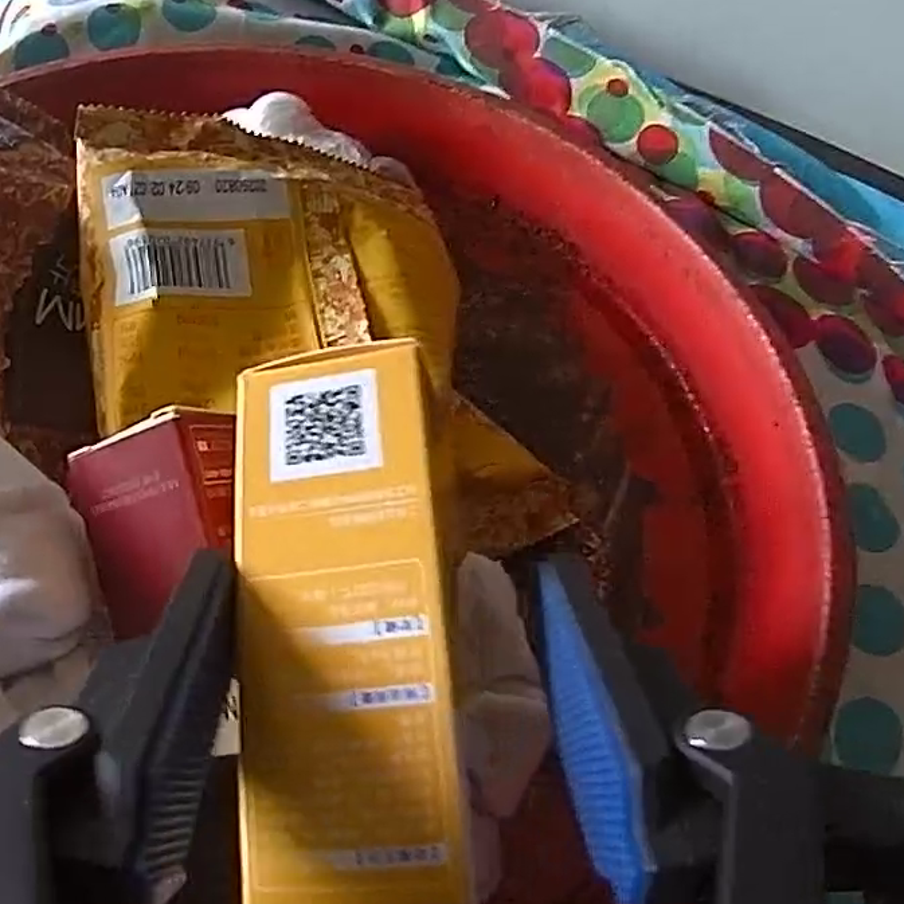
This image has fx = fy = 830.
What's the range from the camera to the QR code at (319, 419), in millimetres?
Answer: 125 millimetres
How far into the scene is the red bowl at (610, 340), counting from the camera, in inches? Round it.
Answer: 10 inches
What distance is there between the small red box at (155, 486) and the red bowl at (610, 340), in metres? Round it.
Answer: 0.17 metres
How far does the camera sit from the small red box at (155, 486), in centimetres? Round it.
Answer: 14 centimetres
